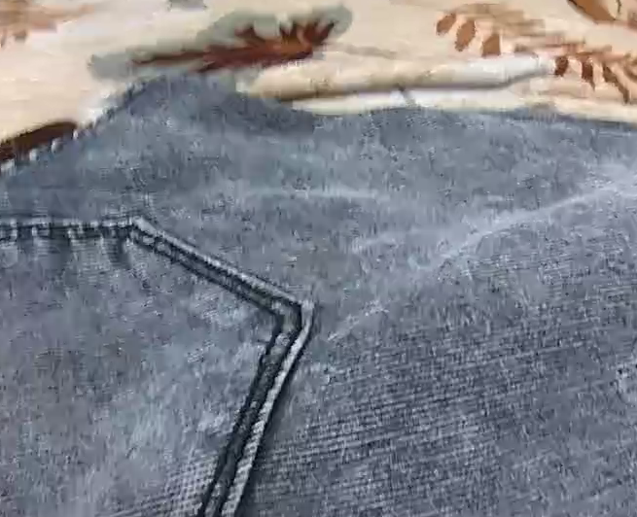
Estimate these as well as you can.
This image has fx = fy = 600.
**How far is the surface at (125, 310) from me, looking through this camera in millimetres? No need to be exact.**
133mm

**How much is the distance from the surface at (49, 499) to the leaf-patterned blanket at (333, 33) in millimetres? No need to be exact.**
288mm

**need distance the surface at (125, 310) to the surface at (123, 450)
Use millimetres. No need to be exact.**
39mm

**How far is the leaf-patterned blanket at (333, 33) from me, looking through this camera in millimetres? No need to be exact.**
319mm

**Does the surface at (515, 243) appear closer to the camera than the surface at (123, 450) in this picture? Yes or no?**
no

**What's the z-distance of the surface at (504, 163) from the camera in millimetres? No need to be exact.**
198mm

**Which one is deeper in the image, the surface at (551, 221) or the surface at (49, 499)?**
the surface at (551, 221)

